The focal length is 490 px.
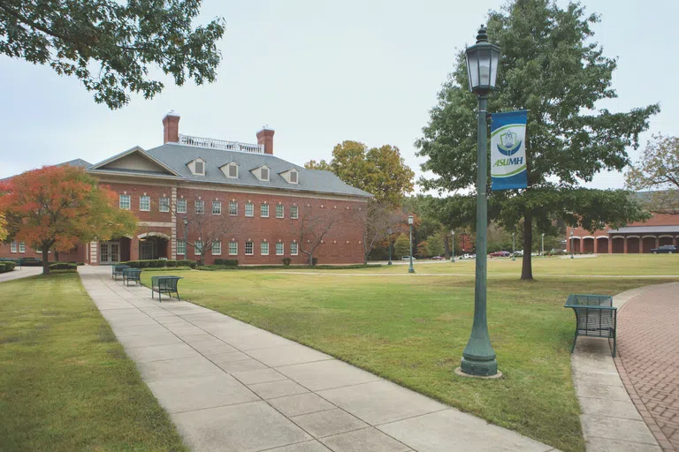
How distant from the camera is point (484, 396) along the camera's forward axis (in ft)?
19.0

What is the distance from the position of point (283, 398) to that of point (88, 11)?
720cm

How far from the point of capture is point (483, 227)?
22.3ft

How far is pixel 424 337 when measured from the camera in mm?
9250

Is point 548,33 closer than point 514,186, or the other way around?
point 514,186

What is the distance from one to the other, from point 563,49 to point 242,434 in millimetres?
21417

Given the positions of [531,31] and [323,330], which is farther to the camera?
[531,31]

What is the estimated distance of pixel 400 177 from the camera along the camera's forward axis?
65750mm

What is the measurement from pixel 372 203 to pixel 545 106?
3763 cm

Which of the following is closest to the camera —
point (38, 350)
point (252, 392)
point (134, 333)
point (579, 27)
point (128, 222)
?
point (252, 392)

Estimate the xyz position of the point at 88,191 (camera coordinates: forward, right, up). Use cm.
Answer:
(2844, -1455, 203)

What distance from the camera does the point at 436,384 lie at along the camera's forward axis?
20.4 feet

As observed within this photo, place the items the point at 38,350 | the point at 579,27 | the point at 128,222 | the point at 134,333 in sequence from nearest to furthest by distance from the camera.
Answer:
the point at 38,350 → the point at 134,333 → the point at 579,27 → the point at 128,222

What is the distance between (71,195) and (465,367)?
91.6ft

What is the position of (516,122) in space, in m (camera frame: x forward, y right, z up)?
(6.75, 2.44, 1.43)

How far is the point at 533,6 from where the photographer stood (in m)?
22.0

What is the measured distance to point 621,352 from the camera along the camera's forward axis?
8.48 meters

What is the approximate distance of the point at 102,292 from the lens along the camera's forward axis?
18891 millimetres

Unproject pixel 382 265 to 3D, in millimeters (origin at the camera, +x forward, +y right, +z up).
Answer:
(55844, 4890, -4486)

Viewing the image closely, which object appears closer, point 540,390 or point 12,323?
point 540,390

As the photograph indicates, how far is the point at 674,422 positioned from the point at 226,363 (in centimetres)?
567

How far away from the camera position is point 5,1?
7598mm

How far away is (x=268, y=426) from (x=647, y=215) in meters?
22.0
